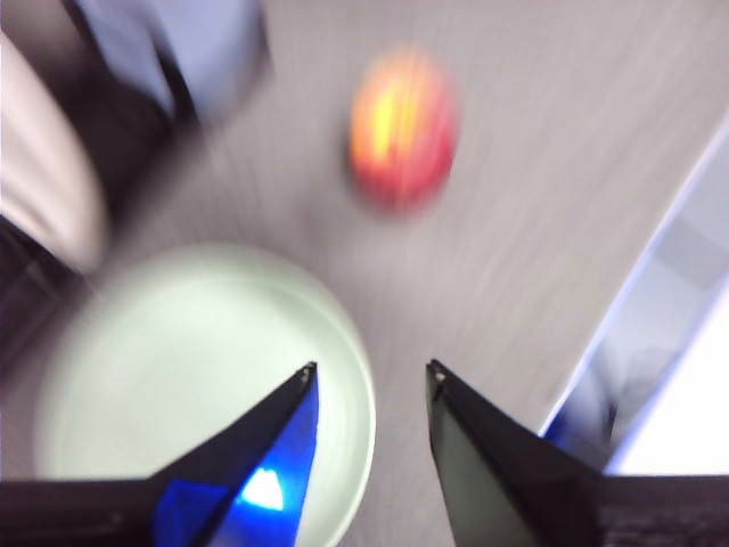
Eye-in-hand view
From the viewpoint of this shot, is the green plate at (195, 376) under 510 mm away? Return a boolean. true
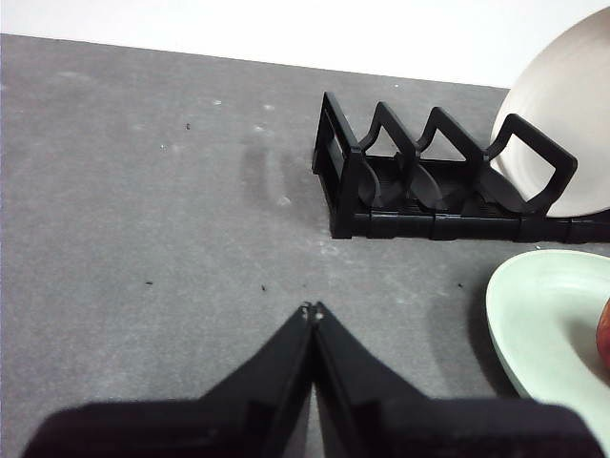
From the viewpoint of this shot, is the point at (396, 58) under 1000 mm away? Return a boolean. true
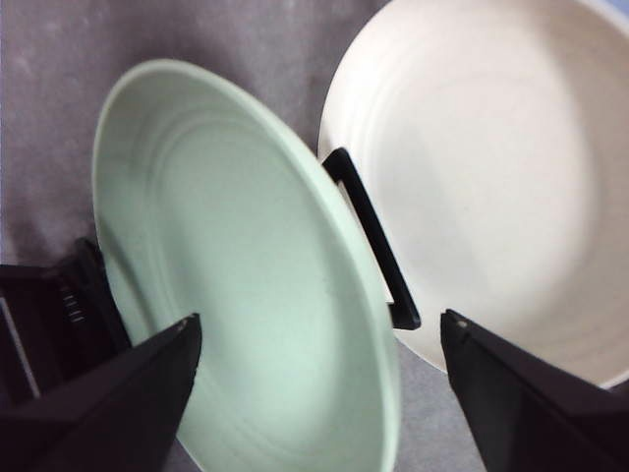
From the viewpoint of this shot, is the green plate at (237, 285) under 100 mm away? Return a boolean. false
